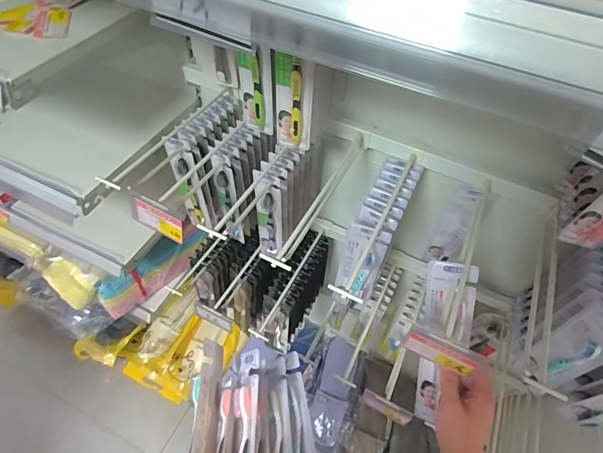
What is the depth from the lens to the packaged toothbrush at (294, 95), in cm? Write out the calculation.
Edges: (295, 56), (290, 146)
Actual size across the line of sight ≈ 10.8 cm
Apparent size = √((295 - 290)² + (146 - 56)²) = 90 px
Focal length ≈ 380 px
Distance from the camera = focal length × actual size / apparent size = 380 × 10.8 / 90 = 45.6 cm
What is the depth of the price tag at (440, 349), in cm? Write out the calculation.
Edges: (410, 332), (485, 367)
Actual size across the line of sight ≈ 8.5 cm
Apparent size = √((485 - 410)² + (367 - 332)²) = 83 px
Distance from the camera = focal length × actual size / apparent size = 380 × 8.5 / 83 = 38.9 cm
